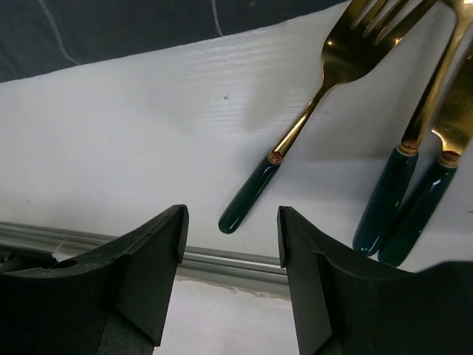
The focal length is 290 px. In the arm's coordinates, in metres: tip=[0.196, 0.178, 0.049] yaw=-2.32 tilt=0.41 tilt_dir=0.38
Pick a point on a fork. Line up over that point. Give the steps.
Fork: at (355, 46)
Going straight down, the gripper lands at: (255, 171)
Offset right in the picture ~ 0.040 m
Offset up in the picture ~ 0.076 m
Picture right, in the arm's axes = (cos(yaw), sin(yaw)) = (cos(-2.32), sin(-2.32)) = (-0.681, -0.732)
Picture up, in the arm's axes = (-sin(yaw), cos(yaw)) = (0.732, -0.681)
Move = offset right * picture right + offset up * picture up = 0.040 * (-0.681, -0.732) + 0.076 * (0.732, -0.681) = (0.028, -0.081) m
Target = tip + move = (0.196, 0.178) + (0.028, -0.081) = (0.224, 0.097) m
Distance to move = sqrt(0.028**2 + (-0.081)**2) = 0.086 m
Lined up already (within 0.02 m)? 0.086 >= 0.02, so no
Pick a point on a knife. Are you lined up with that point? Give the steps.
Knife: at (452, 126)
Going straight down, the gripper lands at: (255, 171)
Offset right in the picture ~ 0.087 m
Offset up in the picture ~ 0.048 m
Picture right, in the arm's axes = (cos(yaw), sin(yaw)) = (cos(-2.32), sin(-2.32)) = (-0.681, -0.732)
Picture up, in the arm's axes = (-sin(yaw), cos(yaw)) = (0.732, -0.681)
Move = offset right * picture right + offset up * picture up = 0.087 * (-0.681, -0.732) + 0.048 * (0.732, -0.681) = (-0.024, -0.096) m
Target = tip + move = (0.196, 0.178) + (-0.024, -0.096) = (0.172, 0.082) m
Distance to move = sqrt((-0.024)**2 + (-0.096)**2) = 0.099 m
Lined up (within 0.02 m)? 0.099 >= 0.02, so no
